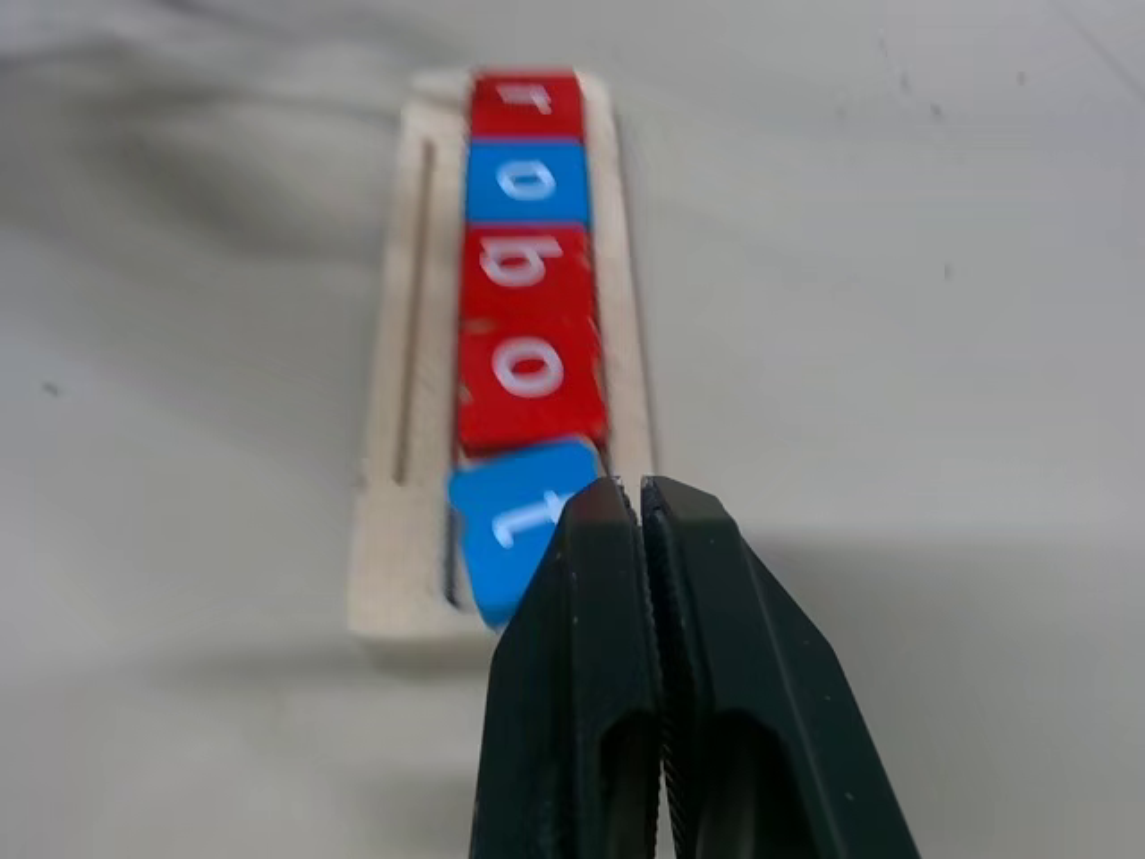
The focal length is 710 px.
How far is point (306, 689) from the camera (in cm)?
13.2
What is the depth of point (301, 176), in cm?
20.1
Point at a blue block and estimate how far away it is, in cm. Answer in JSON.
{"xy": [519, 183], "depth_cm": 18.4}
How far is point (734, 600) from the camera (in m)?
0.069
